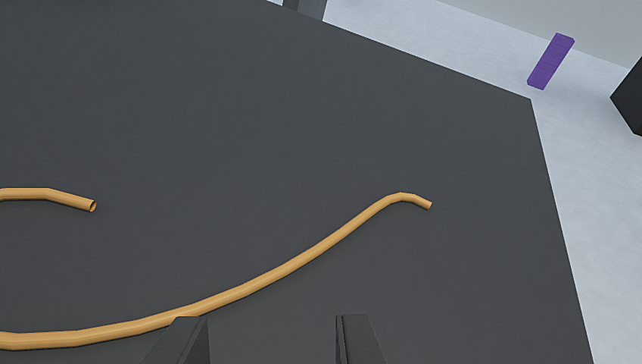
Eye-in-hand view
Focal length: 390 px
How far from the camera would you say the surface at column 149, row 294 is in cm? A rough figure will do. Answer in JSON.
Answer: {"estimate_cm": 15}
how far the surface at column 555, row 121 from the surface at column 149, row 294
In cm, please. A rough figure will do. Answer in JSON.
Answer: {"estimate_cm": 274}
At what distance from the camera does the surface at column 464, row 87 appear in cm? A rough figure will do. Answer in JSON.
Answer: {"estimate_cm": 40}
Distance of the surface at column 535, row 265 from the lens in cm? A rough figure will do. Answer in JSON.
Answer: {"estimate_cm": 22}
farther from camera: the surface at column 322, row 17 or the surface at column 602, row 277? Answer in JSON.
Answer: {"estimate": "surface at column 322, row 17"}
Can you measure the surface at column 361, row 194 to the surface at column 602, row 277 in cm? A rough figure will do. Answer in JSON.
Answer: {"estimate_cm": 153}
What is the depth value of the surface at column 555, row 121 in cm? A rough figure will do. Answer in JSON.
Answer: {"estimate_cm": 240}
